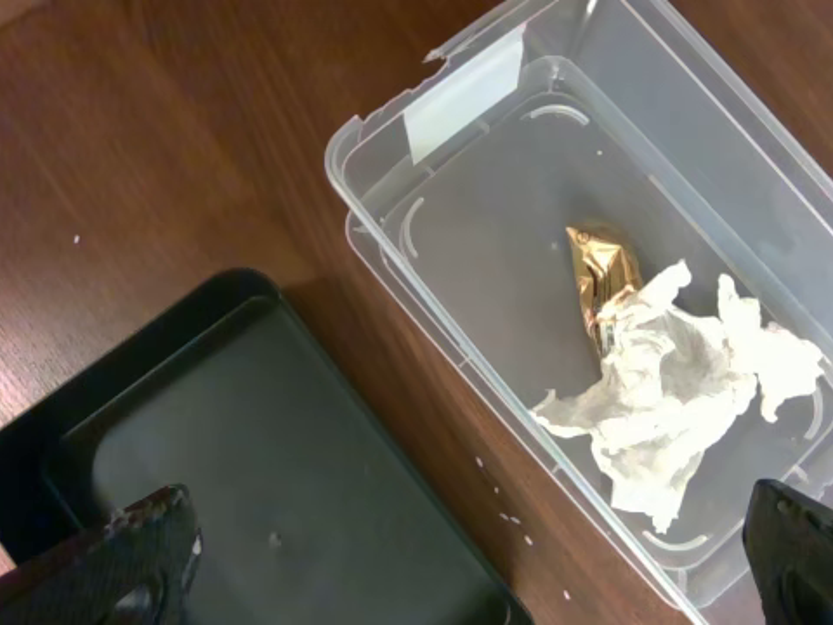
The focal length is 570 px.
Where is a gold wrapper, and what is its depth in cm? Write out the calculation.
Position in the image: (604, 261)
Edges: (580, 293), (641, 281)
Size in pixels = √((641 − 580)² + (293 − 281)²) = 62 px
True size ≈ 3.8 cm
Distance from the camera = focal length × true size / size in pixels = 570 × 3.8 / 62 = 34.9 cm
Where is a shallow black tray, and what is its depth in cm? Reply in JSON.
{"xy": [219, 408], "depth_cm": 33.6}
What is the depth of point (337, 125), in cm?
36.6
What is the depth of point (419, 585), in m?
0.33
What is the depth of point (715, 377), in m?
0.32
